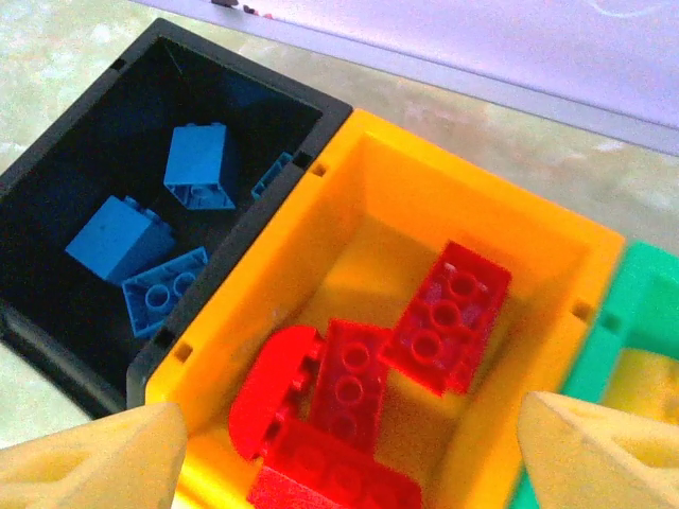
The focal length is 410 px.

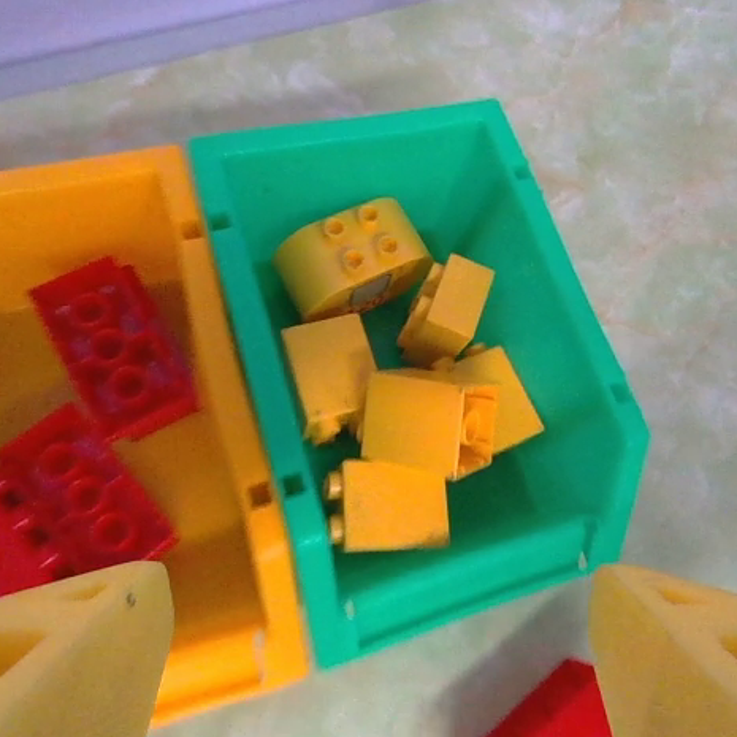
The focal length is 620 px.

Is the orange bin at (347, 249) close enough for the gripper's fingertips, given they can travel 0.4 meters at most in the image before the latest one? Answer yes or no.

yes

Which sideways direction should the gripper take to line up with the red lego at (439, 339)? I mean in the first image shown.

right

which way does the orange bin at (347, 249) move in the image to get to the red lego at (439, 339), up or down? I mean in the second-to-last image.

down

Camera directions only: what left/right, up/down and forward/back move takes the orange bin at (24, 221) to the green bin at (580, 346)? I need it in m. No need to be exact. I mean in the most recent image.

right: 0.19 meters, then down: 0.04 meters, then forward: 0.01 meters

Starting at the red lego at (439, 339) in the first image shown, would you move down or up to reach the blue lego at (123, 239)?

up

